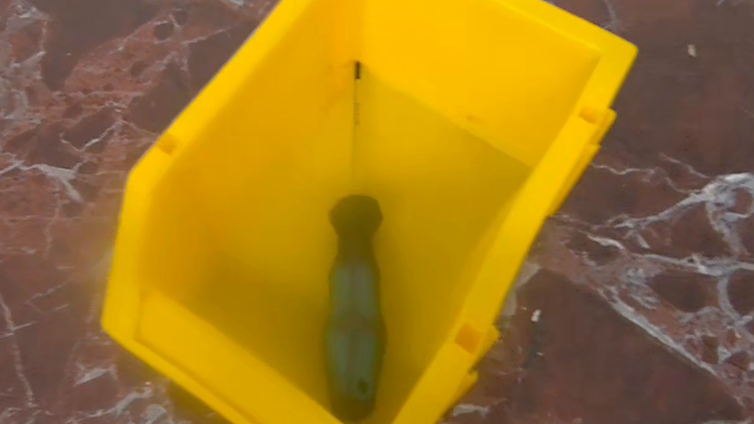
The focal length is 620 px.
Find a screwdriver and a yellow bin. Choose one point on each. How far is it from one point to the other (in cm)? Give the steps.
Screwdriver: pixel (354, 307), depth: about 24.3 cm
Yellow bin: pixel (228, 192), depth: about 26.2 cm
Offset in the image plane: about 6.8 cm
Depth offset = 26.2 - 24.3 = 1.9 cm
Total distance = sqrt(offset in the image plane^2 + depth offset^2) = sqrt(6.8^2 + 1.9^2) = 7.1 cm
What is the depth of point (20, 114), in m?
0.310
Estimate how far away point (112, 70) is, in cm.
31.9
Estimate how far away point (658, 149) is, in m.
0.300
